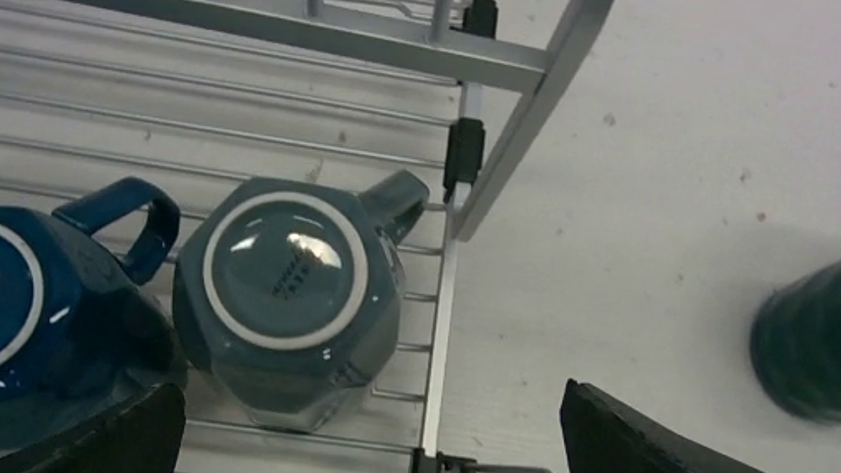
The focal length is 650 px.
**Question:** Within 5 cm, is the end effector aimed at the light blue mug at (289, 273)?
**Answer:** yes

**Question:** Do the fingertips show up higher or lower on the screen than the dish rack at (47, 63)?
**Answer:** lower

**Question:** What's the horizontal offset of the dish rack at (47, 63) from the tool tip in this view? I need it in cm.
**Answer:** left by 18.9 cm

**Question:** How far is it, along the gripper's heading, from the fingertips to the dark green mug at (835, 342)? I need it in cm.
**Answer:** 11.1 cm

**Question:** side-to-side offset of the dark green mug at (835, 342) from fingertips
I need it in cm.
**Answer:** right by 21.1 cm

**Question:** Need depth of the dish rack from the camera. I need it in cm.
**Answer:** 36.0 cm

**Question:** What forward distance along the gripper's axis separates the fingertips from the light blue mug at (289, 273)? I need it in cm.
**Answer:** 5.4 cm

